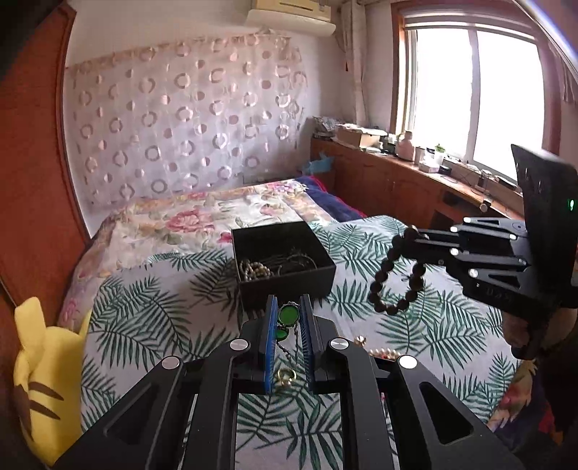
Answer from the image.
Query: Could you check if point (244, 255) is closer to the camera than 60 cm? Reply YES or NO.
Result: YES
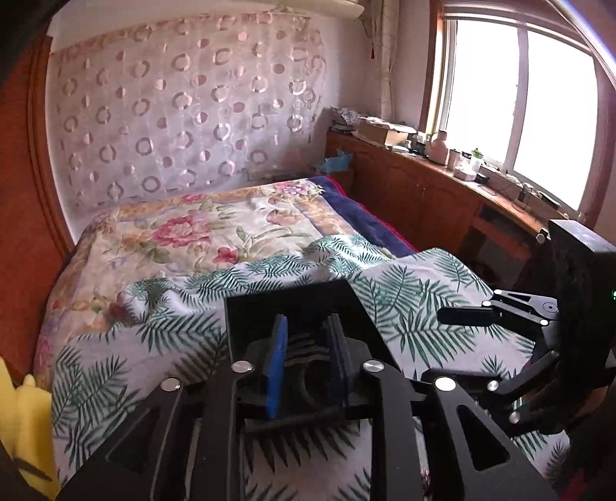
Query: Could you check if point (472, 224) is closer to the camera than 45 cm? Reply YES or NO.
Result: NO
